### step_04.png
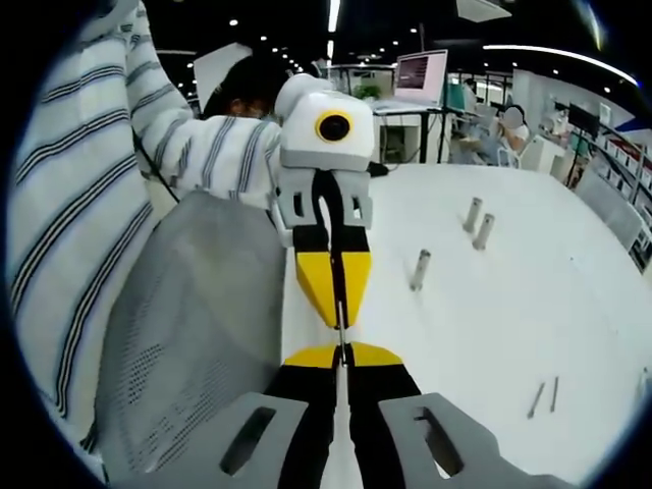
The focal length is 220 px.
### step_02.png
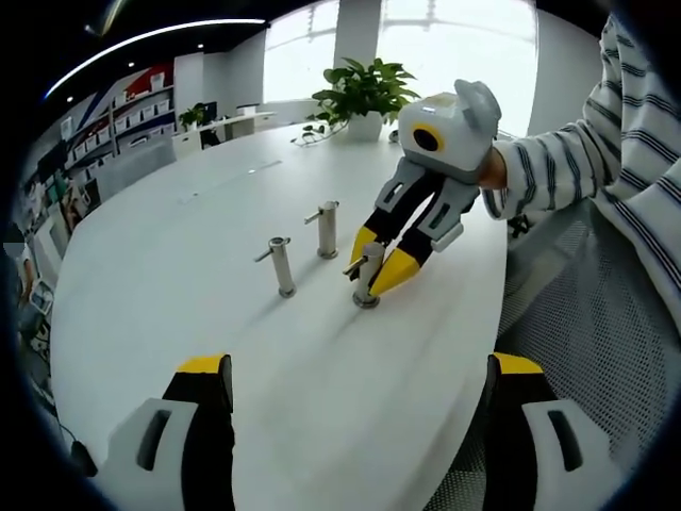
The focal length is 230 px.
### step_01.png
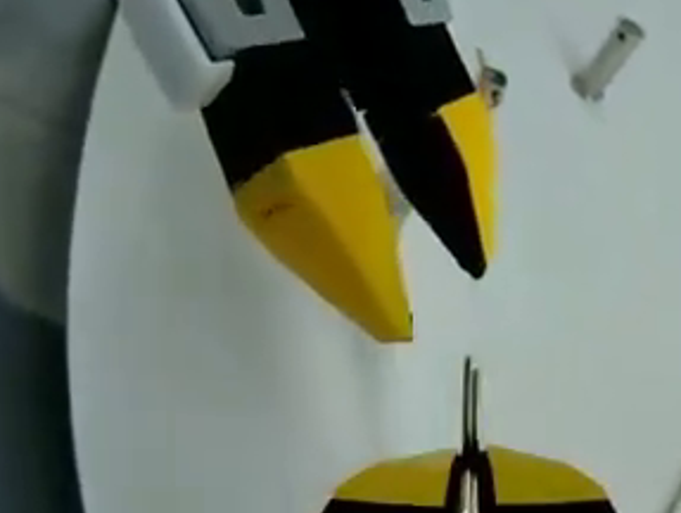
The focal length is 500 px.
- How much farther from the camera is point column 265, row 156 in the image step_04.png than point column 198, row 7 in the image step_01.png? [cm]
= 13.5
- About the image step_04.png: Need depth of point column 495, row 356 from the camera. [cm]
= 17.8
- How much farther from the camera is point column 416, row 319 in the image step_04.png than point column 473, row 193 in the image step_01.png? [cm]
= 11.1
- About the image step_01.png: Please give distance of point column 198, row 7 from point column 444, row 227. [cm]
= 8.4
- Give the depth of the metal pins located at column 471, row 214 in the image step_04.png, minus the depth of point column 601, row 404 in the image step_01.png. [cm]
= 11.2
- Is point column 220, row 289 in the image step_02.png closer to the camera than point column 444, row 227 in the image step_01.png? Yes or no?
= No
